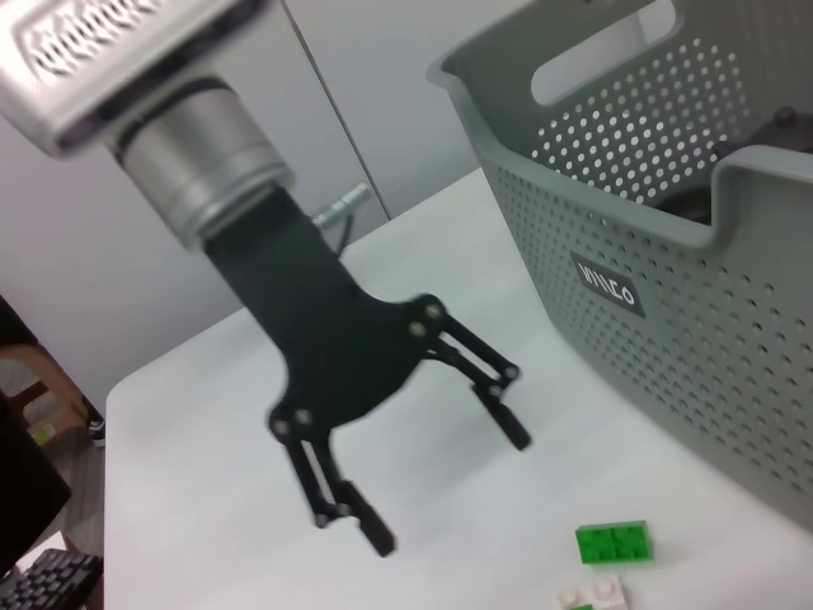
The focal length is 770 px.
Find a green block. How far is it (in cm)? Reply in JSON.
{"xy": [614, 543], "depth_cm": 36.0}
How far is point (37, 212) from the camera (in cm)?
76.6
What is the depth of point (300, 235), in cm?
31.9
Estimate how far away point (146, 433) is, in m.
0.66
